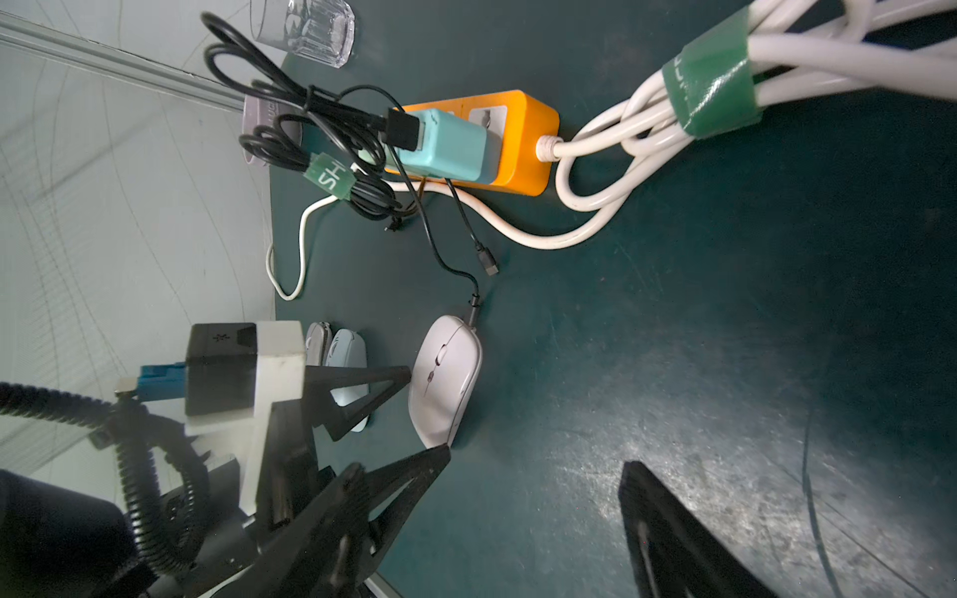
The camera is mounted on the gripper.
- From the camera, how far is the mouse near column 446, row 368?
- about 10.1in
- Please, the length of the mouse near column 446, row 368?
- about 3.9in
